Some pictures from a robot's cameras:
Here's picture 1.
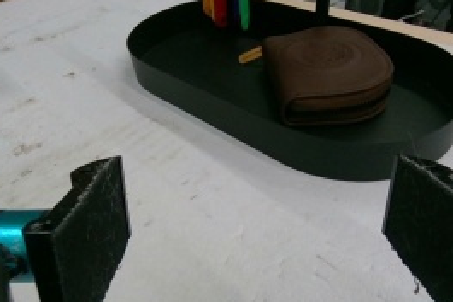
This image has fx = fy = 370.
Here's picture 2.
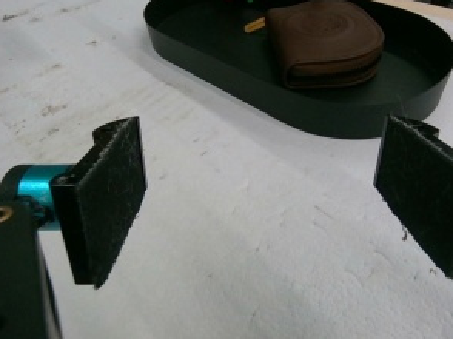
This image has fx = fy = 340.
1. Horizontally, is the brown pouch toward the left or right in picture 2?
right
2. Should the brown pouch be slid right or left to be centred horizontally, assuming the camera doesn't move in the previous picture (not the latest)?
left
